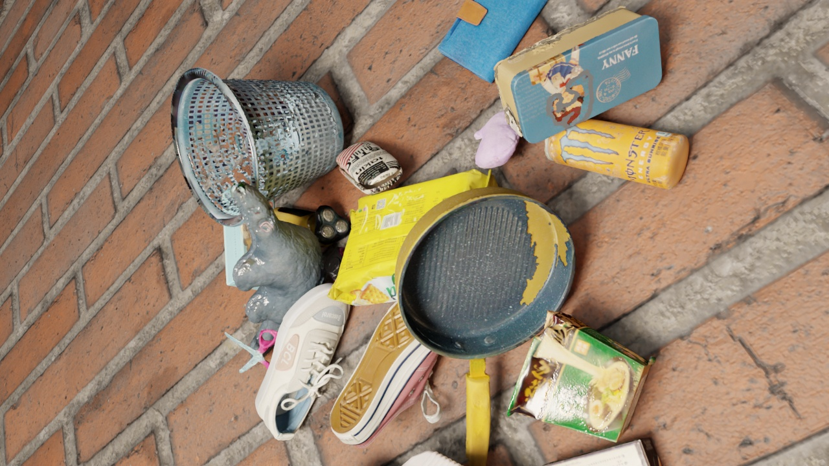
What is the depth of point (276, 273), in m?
0.823
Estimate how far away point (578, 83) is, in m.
0.621
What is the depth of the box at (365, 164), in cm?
85.9
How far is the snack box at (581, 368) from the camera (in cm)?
60.7
